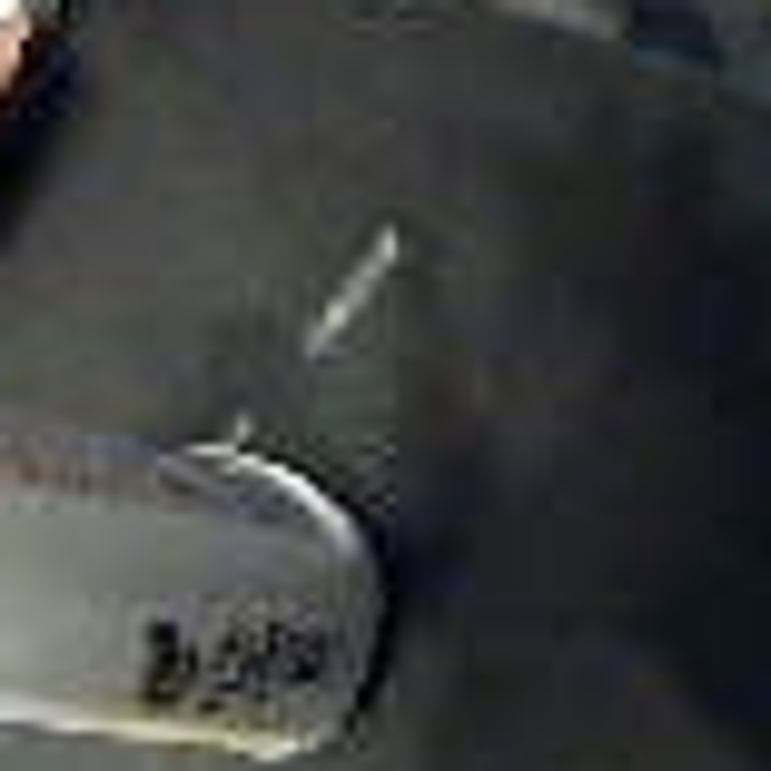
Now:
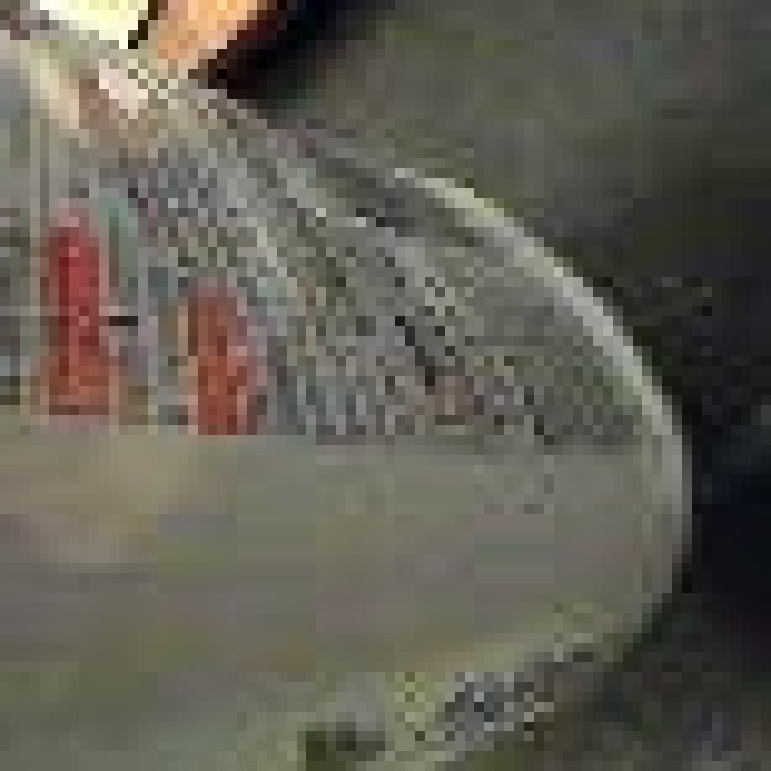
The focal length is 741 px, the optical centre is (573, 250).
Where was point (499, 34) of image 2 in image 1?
[83, 242]
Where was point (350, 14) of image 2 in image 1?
[14, 220]
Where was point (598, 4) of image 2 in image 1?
[136, 213]
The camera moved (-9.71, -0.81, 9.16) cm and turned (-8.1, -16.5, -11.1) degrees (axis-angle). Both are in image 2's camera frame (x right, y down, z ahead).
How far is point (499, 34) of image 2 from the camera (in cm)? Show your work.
Match in image 1: (83, 242)
Lens distortion: too large to triangulate
Depth ≈ 26.1 cm
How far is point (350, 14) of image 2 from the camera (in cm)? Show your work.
Match in image 1: (14, 220)
Lens distortion: too large to triangulate
Depth ≈ 35.1 cm
